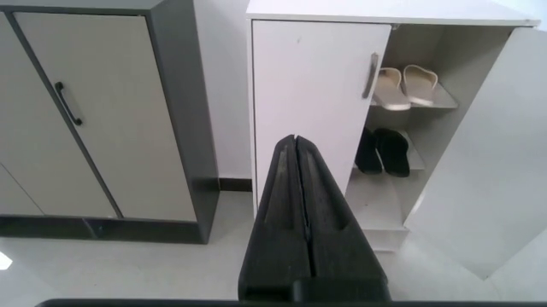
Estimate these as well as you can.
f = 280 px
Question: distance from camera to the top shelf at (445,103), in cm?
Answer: 62.6 centimeters

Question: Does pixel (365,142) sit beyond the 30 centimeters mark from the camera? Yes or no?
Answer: Yes

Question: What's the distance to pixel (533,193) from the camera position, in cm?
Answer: 58.0 centimeters

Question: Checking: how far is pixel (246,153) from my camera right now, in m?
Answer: 0.995 meters

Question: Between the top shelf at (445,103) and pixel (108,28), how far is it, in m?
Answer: 0.686 meters

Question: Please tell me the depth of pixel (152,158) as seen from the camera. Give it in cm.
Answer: 68.3 centimeters

